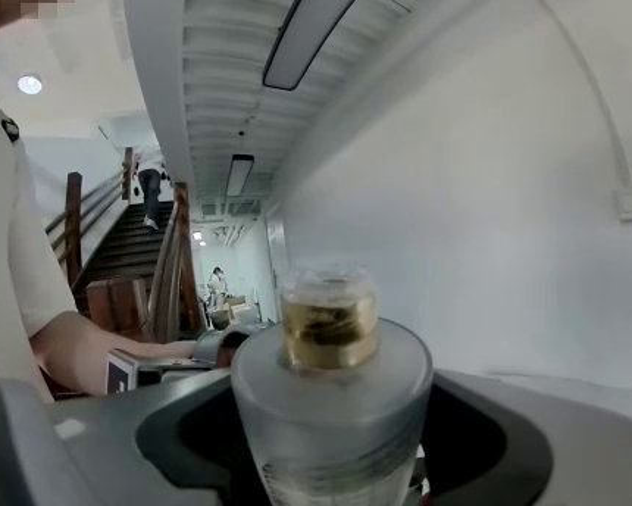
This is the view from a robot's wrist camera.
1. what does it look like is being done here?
it looks like a hand-held gripper is being used to handle something, maybe to pick it up or move it.
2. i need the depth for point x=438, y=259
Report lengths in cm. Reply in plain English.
The camera is separated from point x=438, y=259 by 94.5 centimeters.
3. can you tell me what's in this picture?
a cloudy, see-through container with a gold-coloured top is up close, with a white wall on the right, and a person's arm, a wooden staircase with someone on it and ceiling lights behind.
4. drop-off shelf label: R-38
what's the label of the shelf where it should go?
it should go to the shelf labelled R-38.
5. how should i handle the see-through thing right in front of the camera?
grip it gently around its sides and keep it upright, in case it's breakable or has something inside.
